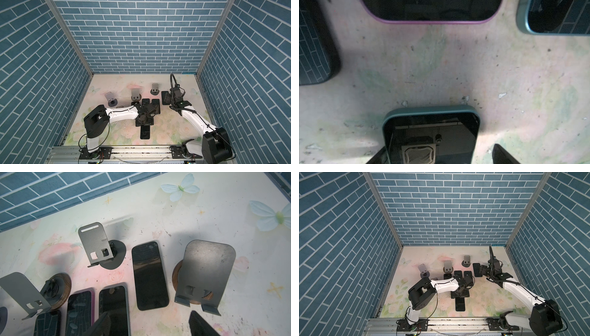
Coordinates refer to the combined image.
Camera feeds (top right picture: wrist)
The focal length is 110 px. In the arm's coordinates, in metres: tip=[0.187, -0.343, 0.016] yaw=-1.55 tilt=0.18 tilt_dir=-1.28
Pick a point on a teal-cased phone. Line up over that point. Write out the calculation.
Teal-cased phone: pixel (431, 139)
Spot straight below the gripper: (439, 149)
Error right in the picture: about -0.007 m
Error up in the picture: about 0.012 m
Picture right, in the arm's axes = (cos(yaw), sin(yaw)) = (cos(-1.55), sin(-1.55)) = (0.021, -1.000)
Picture up, in the arm's axes = (-sin(yaw), cos(yaw)) = (1.000, 0.021)
Move = error right * picture right + error up * picture up = -0.007 * (0.021, -1.000) + 0.012 * (1.000, 0.021) = (0.012, 0.007) m
New position = tip + move = (0.187, -0.343) + (0.012, 0.007) = (0.199, -0.336) m
Distance to move = sqrt(0.012^2 + 0.007^2) = 0.014 m
Lined up to begin with (within 0.02 m)? 0.014 < 0.02, so yes
